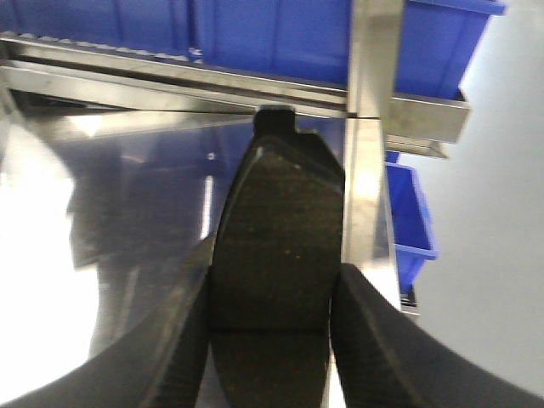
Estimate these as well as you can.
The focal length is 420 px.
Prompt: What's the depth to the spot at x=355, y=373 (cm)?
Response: 9.5 cm

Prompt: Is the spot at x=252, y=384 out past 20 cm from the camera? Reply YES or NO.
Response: NO

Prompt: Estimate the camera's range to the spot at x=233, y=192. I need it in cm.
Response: 12.0 cm

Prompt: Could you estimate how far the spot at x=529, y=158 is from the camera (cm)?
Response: 205.7 cm

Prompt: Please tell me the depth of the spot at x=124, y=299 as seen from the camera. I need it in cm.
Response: 39.5 cm

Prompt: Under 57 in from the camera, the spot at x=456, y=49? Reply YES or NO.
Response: YES

